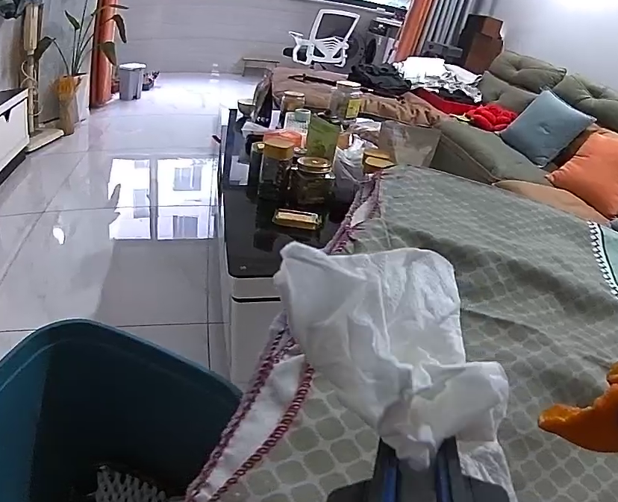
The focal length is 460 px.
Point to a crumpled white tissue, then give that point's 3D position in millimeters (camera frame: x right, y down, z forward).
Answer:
[389, 344], at (21, 24, 117)

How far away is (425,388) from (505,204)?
0.350 m

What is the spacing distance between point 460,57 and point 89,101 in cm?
280.4

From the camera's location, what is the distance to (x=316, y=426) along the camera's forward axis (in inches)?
6.61

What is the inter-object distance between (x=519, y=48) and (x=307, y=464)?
137.94 inches

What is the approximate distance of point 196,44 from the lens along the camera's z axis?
4093 millimetres

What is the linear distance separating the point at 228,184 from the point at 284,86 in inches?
47.48

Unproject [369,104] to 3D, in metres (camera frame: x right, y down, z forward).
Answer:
(0.272, -0.742, 2.220)

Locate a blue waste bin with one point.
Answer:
[8, 433]

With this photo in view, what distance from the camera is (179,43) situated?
404.6 centimetres

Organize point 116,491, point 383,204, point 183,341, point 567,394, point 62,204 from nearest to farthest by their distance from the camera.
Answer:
point 567,394 → point 116,491 → point 383,204 → point 183,341 → point 62,204

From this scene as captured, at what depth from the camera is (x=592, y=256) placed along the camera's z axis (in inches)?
13.84

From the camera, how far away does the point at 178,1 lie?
388.4 cm

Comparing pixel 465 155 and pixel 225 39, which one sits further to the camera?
pixel 225 39

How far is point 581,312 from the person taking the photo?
0.278m

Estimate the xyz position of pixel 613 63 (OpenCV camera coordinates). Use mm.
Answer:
(1618, -1166, 2048)

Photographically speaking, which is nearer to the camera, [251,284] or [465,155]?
[251,284]

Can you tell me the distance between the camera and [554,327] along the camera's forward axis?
0.258 m

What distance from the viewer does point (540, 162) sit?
76.52 inches
